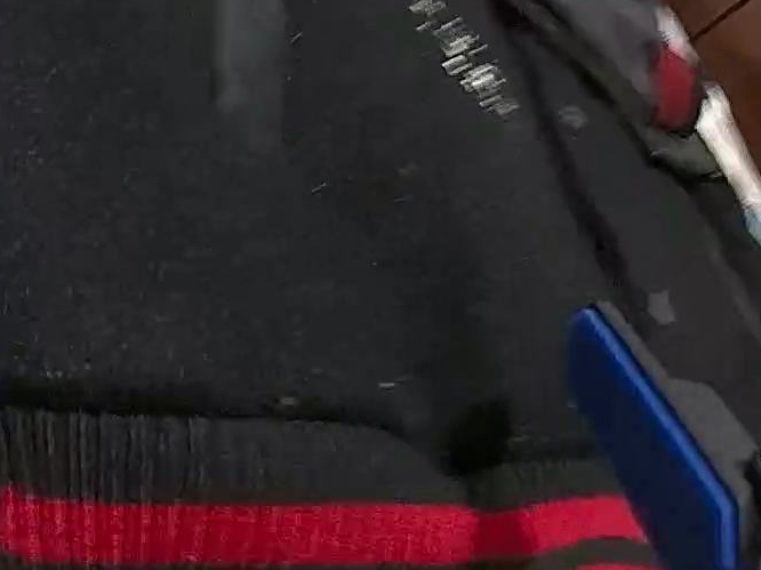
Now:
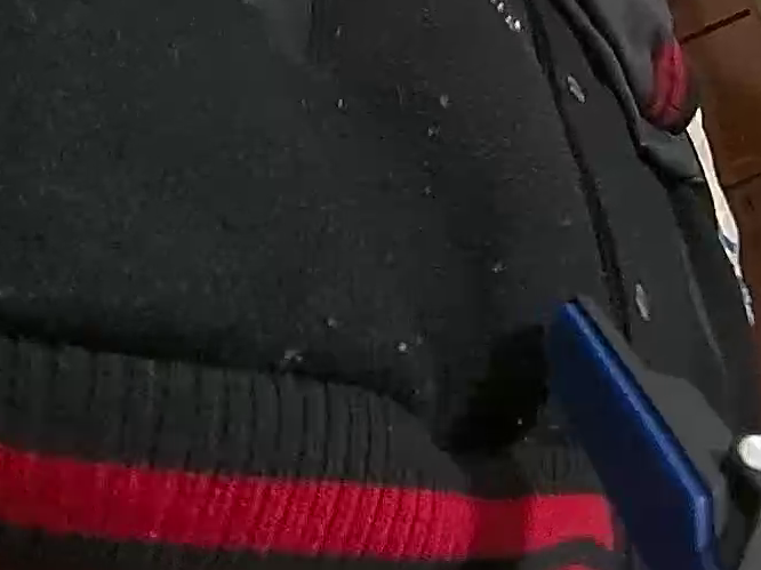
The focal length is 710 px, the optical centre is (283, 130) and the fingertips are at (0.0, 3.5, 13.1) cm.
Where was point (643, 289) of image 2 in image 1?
[666, 295]
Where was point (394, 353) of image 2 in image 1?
[385, 390]
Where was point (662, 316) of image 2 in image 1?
[687, 320]
